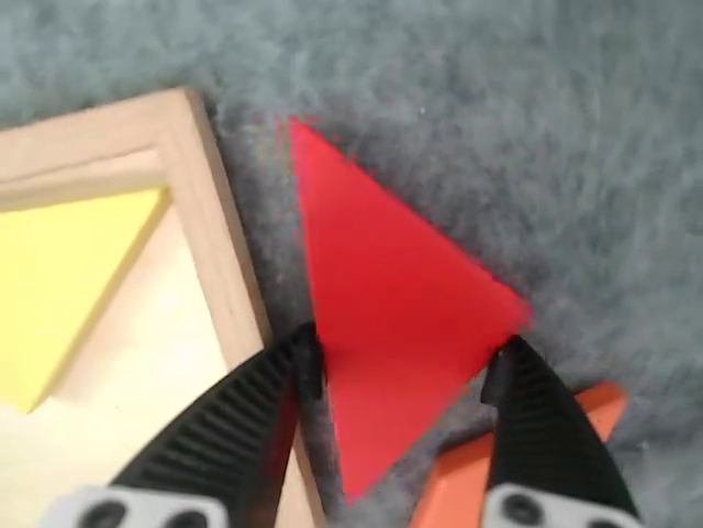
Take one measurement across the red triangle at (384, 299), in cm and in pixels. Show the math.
Physical size ≈ 4.0 cm
Edges: (314, 311), (496, 281)
Size in the image = sqrt((496 - 314)^2 + (311 - 281)^2) = 184 px
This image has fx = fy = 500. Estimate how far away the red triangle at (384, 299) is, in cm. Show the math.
Distance from the camera = focal length * physical size / size in the image = 500 * 4.0 / 184 = 10.9 cm
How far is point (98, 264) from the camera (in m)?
0.11
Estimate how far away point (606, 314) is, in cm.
11.7
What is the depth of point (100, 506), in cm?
7.2
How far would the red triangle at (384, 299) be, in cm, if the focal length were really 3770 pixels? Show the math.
Distance from the camera = focal length * physical size / size in the image = 3770 * 4.0 / 184 = 82.0 cm
